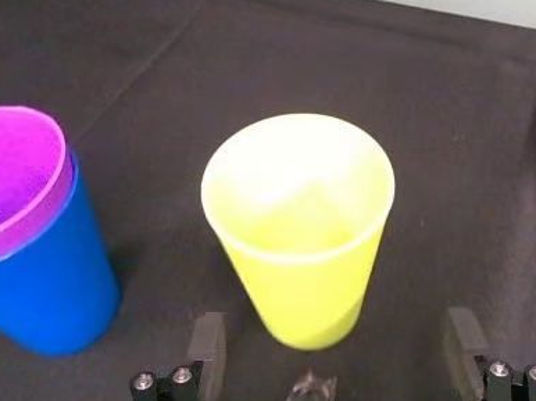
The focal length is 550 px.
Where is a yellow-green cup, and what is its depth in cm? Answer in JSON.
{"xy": [299, 185], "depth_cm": 21.7}
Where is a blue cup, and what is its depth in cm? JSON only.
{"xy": [52, 294], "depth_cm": 19.4}
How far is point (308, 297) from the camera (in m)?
0.181
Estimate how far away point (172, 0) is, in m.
0.425
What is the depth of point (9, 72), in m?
0.375
